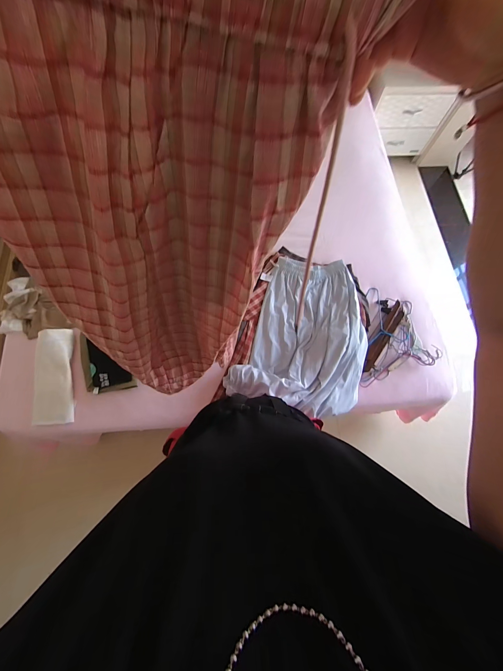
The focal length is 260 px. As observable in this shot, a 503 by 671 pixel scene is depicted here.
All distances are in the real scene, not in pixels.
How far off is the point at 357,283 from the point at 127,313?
993 millimetres

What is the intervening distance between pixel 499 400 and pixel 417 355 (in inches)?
35.99

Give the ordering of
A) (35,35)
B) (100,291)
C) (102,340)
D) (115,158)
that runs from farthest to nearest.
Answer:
1. (102,340)
2. (100,291)
3. (115,158)
4. (35,35)

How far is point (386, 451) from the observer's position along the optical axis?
4.717ft

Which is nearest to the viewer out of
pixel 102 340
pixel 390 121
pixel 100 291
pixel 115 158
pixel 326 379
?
pixel 115 158

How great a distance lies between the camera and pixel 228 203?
0.242 metres

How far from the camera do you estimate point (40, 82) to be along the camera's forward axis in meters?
0.163

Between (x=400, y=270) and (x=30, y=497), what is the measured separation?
190.5 cm

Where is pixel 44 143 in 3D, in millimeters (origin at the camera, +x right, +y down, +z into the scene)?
(-158, -146, 195)

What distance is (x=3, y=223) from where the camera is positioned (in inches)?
9.00

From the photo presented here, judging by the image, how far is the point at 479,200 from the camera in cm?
22.6

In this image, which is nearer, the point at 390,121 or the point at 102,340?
the point at 102,340

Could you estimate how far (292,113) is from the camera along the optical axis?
0.584ft

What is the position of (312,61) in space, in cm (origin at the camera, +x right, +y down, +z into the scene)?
(3.8, -17.1, 16.0)

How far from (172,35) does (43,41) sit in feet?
0.248

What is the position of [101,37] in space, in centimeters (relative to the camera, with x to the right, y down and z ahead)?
(-8.7, -17.2, 14.9)

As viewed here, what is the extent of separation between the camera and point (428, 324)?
1.074m

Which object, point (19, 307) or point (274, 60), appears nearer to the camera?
point (274, 60)

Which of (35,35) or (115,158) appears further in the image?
(115,158)

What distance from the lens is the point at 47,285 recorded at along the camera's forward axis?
0.978 feet

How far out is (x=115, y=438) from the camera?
1.313 metres

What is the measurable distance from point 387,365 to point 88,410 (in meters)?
1.138

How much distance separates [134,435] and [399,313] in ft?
4.615
